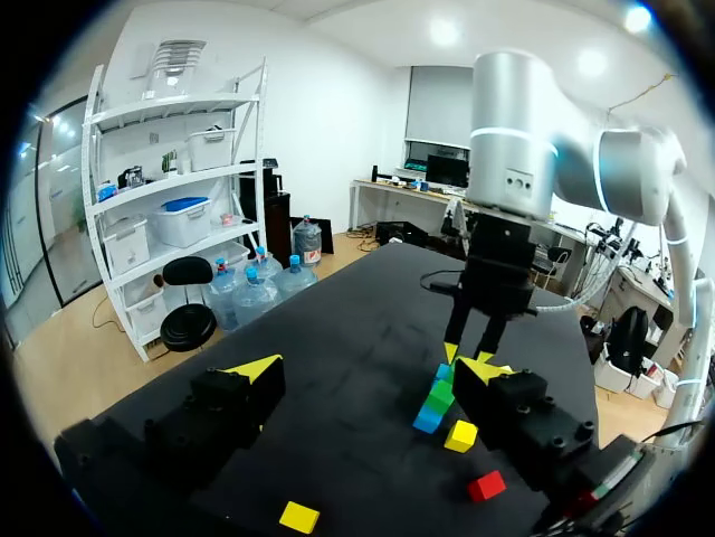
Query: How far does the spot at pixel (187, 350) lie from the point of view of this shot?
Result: 73.6 cm.
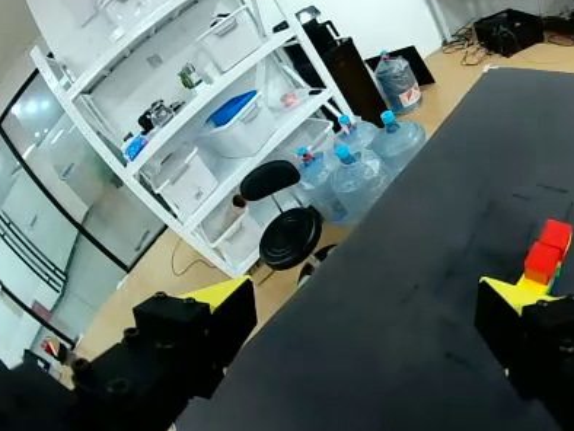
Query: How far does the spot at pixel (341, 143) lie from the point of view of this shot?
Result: 148.9 cm.
